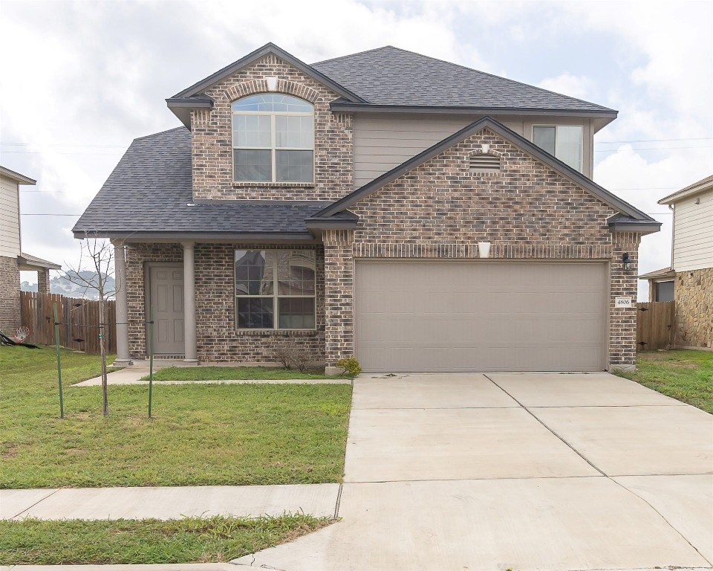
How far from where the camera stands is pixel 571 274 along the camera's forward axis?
10023 millimetres

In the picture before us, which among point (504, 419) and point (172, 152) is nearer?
point (504, 419)

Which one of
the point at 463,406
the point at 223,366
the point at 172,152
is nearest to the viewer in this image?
the point at 463,406

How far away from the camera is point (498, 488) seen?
4371 millimetres

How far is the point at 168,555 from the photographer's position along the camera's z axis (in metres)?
3.24

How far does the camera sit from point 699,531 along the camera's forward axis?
3.63m

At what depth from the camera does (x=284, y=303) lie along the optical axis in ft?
37.1

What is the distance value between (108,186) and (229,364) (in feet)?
17.9

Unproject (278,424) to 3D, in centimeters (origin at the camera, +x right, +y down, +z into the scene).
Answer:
(-104, 185, 622)

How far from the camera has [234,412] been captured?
22.5 ft

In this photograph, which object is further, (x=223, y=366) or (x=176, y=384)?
(x=223, y=366)

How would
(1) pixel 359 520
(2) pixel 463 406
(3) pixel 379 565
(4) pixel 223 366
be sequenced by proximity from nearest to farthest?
(3) pixel 379 565, (1) pixel 359 520, (2) pixel 463 406, (4) pixel 223 366

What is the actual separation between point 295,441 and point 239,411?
164 cm

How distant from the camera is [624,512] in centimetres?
389

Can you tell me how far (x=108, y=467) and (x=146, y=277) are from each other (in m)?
7.35

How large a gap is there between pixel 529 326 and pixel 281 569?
26.8 feet

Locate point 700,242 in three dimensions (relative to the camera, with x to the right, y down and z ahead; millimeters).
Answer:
(11736, -1459, 15969)

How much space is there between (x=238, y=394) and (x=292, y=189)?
5520mm

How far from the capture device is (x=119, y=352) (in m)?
11.1

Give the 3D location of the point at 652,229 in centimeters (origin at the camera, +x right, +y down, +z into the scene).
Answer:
(608, -115, 959)

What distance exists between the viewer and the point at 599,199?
9758 millimetres

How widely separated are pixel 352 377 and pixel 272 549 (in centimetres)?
620

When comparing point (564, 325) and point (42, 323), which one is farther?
point (42, 323)
